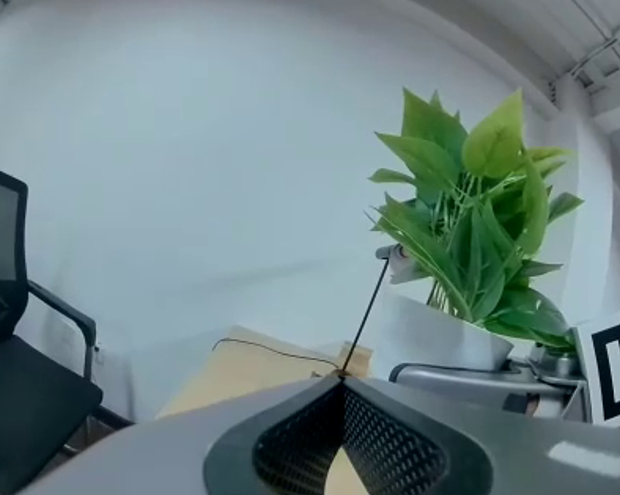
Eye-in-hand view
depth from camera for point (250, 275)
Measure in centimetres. approximately 86.6 cm
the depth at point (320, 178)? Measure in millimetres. approximately 907 mm
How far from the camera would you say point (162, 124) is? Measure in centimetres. approximately 87.6 cm
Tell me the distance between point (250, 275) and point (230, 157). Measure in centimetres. approximately 46.0 cm
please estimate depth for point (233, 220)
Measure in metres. approximately 0.873 m
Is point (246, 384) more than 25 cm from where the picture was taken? yep
